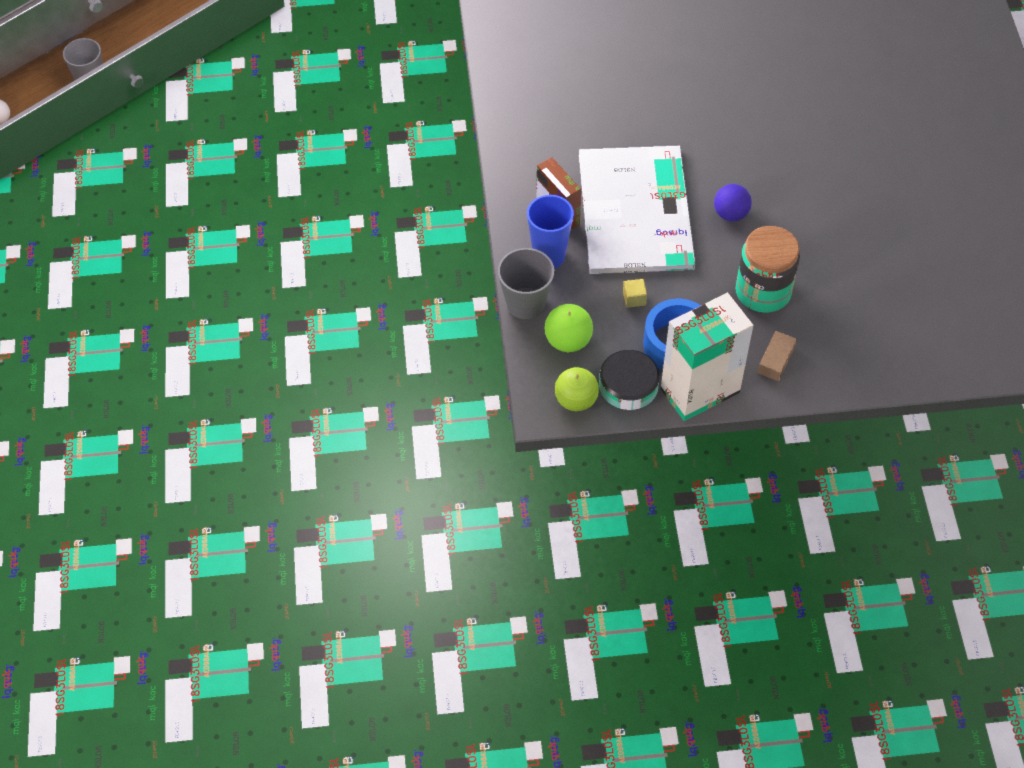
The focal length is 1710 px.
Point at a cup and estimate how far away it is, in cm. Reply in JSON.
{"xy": [525, 281], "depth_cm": 253.7}
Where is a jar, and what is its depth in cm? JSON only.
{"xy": [767, 269], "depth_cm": 243.6}
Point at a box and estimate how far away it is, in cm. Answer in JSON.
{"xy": [777, 356], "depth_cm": 245.6}
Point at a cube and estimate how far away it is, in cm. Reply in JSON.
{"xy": [634, 293], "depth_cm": 250.9}
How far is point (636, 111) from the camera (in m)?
2.735
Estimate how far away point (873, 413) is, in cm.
244.9
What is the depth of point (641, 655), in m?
3.051
